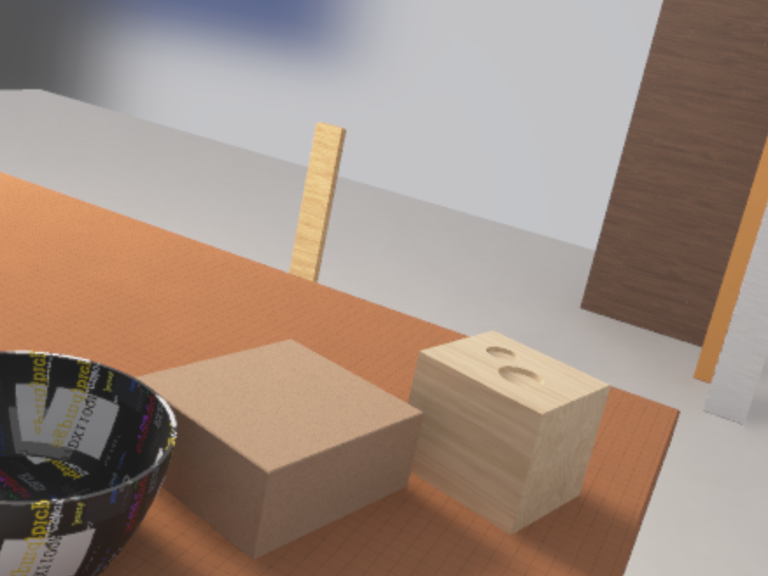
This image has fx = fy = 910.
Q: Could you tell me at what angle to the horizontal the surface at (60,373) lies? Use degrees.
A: 83
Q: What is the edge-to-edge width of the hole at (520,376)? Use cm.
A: 2.7
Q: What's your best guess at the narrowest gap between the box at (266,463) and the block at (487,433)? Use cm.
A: 1.6
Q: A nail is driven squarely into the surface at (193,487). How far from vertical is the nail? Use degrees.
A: 90
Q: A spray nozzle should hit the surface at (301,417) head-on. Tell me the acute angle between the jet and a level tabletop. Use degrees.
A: 90
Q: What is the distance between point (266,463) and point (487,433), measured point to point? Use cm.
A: 14.5
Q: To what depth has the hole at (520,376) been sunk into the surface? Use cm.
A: 0.4
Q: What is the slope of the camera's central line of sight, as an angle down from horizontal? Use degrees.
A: 18
